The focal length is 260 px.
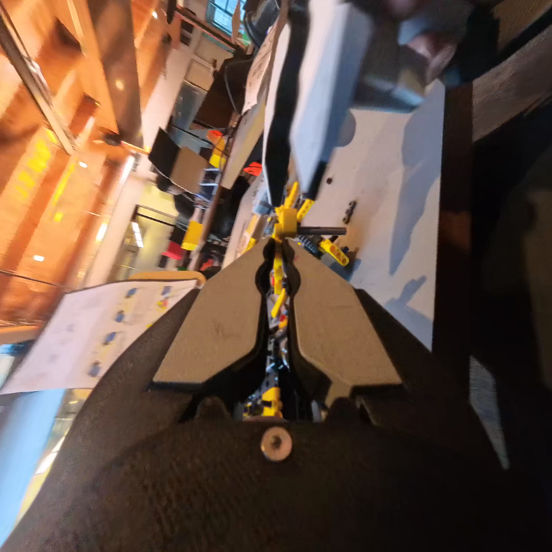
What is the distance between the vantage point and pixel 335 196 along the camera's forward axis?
0.290 m

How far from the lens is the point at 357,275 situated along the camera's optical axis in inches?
8.43

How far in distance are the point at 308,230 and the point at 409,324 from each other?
8.5cm

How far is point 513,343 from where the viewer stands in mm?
131

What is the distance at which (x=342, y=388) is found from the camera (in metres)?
0.065

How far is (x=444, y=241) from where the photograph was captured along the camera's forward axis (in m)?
0.155

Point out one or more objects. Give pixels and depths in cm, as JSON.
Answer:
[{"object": "dark grey axle", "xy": [321, 230], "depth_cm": 14.0}, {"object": "small yellow connector", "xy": [286, 222], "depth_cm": 13.8}]

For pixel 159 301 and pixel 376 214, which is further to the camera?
pixel 159 301

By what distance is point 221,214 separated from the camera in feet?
7.134

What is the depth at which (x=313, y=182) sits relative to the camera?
0.108 m

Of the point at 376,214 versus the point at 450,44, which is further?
the point at 376,214

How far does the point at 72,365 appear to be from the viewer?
602 millimetres

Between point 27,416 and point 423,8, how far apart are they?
7.043 meters

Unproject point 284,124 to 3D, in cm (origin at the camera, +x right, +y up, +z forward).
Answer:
(0.5, 8.9, 14.6)

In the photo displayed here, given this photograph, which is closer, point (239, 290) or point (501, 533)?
point (501, 533)

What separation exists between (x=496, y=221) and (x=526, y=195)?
0.018 m

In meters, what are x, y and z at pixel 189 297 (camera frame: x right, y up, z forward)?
(-0.031, -0.007, 0.092)

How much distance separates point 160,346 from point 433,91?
256 mm
